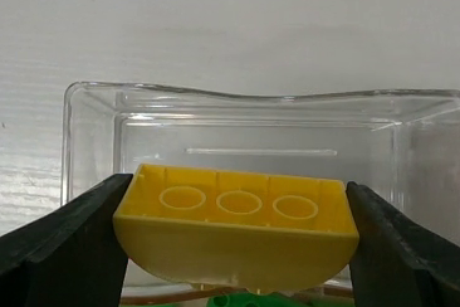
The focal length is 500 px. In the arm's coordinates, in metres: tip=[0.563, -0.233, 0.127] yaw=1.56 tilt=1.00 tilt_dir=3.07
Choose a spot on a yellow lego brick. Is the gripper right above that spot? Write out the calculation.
Yellow lego brick: at (263, 233)
Where the gripper would land: (238, 191)
Gap right in the picture ≈ 0.004 m
Gap up in the picture ≈ -0.010 m
Picture right, in the arm's axes = (cos(yaw), sin(yaw)) = (cos(1.56), sin(1.56)) = (0.011, 1.000)
Picture up, in the arm's axes = (-sin(yaw), cos(yaw)) = (-1.000, 0.011)
Move = gap right * picture right + gap up * picture up = 0.004 * (0.011, 1.000) + (-0.010) * (-1.000, 0.011) = (0.010, 0.004) m
New position = tip + move = (0.563, -0.233) + (0.010, 0.004) = (0.573, -0.229) m
Length of the move = sqrt(0.010^2 + 0.004^2) = 0.011 m
Lined up (within 0.02 m)? 0.011 < 0.02, so yes
